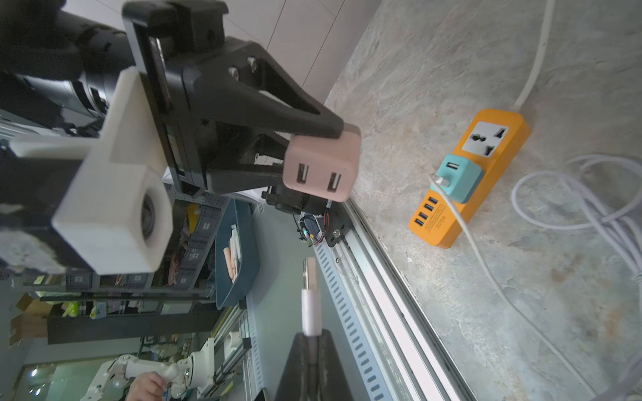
Estimate the teal adapter's real width, not how big it looks in the image.
A. 0.024 m
B. 0.088 m
C. 0.046 m
Answer: C.
Depth reading at the teal adapter?
A. 0.233 m
B. 0.820 m
C. 0.437 m
D. 0.124 m
Answer: A.
